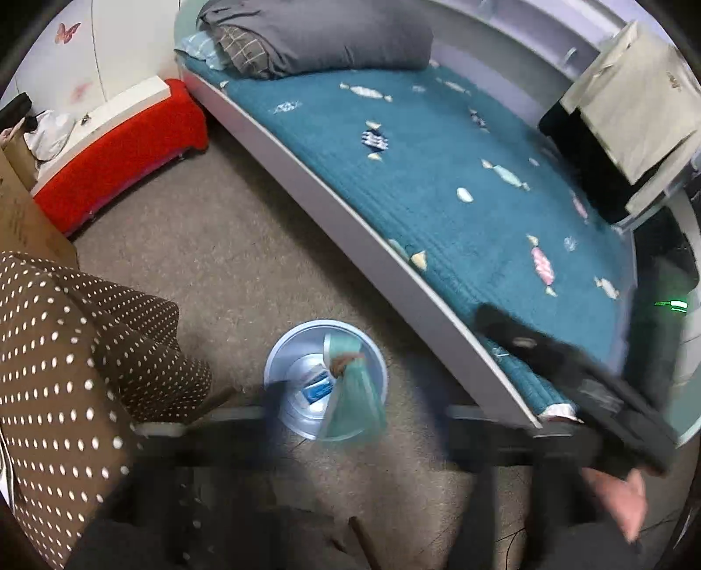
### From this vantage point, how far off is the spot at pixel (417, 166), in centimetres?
55 centimetres.

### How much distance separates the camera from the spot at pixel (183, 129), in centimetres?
78 centimetres.

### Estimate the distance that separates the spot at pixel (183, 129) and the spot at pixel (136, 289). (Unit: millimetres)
658 millimetres.

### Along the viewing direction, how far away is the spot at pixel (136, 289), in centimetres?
70 centimetres.

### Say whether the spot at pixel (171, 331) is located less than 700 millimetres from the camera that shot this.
Yes.

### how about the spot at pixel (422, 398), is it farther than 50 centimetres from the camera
Yes.

